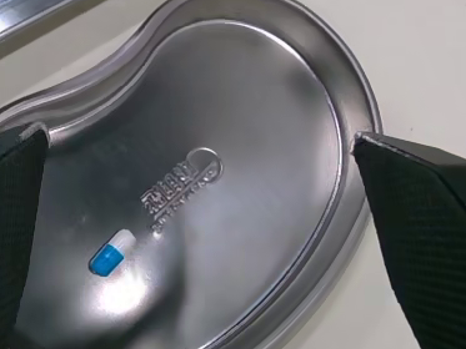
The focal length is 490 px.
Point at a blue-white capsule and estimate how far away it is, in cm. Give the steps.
Pixel: (121, 243)
Edges: (94, 273), (132, 234)
Span in pixels = √((132 − 94)² + (273 − 234)²) = 54 px
True span ≈ 1.9 cm
Distance = focal length × true span / span in pixels = 490 × 1.9 / 54 = 17.2 cm
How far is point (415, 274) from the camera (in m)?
0.080
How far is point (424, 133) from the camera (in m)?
0.221
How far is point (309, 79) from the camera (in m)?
0.207
